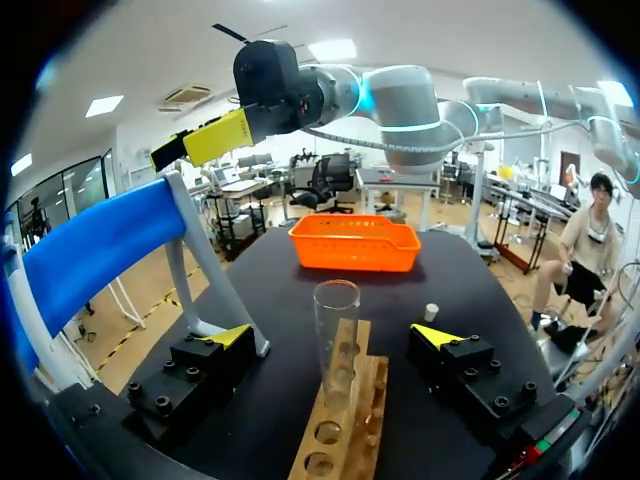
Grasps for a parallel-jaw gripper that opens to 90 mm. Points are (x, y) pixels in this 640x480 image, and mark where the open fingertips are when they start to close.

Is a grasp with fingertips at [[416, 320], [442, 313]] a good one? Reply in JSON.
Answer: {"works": true}

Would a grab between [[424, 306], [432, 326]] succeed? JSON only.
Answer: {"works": true}

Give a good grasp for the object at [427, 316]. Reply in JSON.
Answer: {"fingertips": [[418, 312], [441, 319]]}

